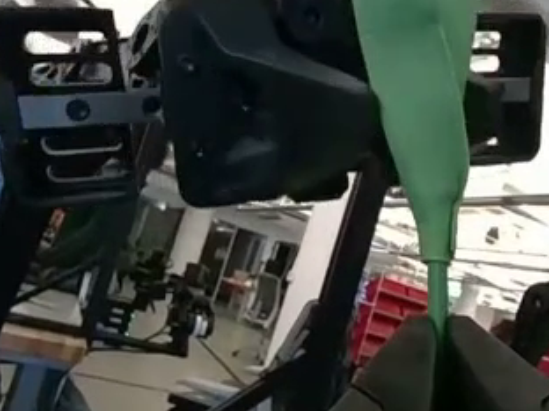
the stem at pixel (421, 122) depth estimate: 0.104 metres.
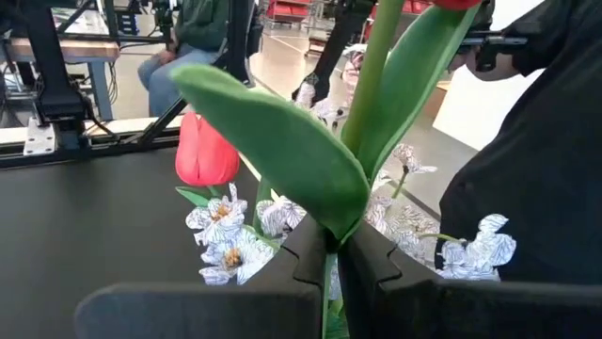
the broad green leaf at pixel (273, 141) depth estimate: 0.073 metres.
